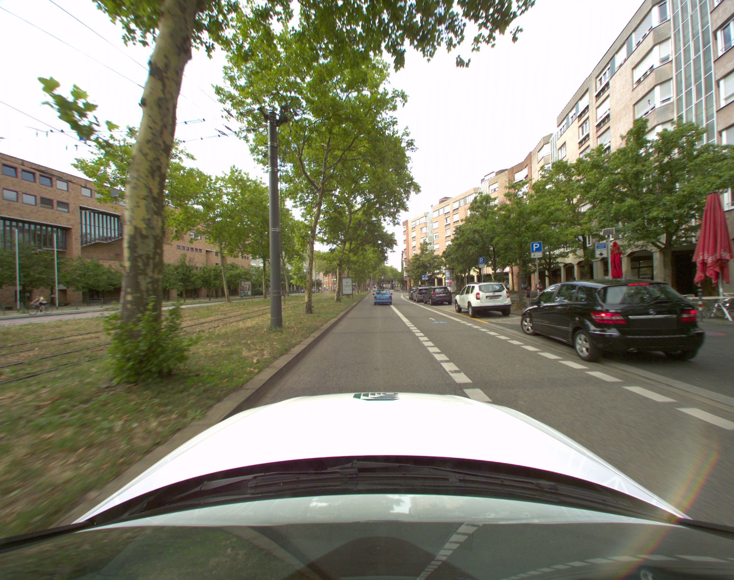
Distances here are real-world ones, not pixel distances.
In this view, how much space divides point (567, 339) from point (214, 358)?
24.3 ft

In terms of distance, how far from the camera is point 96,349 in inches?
291

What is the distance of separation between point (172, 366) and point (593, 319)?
24.2ft

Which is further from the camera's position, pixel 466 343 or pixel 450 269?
pixel 450 269

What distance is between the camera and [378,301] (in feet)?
75.8

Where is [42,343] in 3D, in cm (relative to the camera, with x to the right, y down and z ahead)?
(-1048, 172, 872)

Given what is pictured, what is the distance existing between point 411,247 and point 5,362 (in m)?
76.6

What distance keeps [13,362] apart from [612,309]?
1271 centimetres

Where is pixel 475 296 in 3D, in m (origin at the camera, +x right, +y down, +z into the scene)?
(4.74, 0.35, 12.63)

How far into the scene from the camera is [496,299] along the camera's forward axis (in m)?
12.3

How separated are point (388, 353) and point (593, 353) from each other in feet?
13.1

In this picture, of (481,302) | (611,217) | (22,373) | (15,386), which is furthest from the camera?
(611,217)

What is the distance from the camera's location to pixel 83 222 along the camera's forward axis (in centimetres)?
4833

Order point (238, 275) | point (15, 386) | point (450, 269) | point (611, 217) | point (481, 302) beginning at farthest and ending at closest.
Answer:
point (238, 275), point (450, 269), point (611, 217), point (481, 302), point (15, 386)

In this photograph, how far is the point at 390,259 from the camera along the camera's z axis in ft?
121

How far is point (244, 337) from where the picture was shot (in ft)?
24.7

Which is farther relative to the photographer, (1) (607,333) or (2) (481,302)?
(2) (481,302)

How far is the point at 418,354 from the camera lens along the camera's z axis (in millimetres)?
6233

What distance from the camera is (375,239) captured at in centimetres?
3573

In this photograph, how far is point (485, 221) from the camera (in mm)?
14728

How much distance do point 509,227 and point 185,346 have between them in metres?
14.6

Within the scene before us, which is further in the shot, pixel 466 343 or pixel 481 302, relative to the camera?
pixel 481 302

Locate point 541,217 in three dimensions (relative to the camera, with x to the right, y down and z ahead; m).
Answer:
(8.07, -3.35, 13.14)
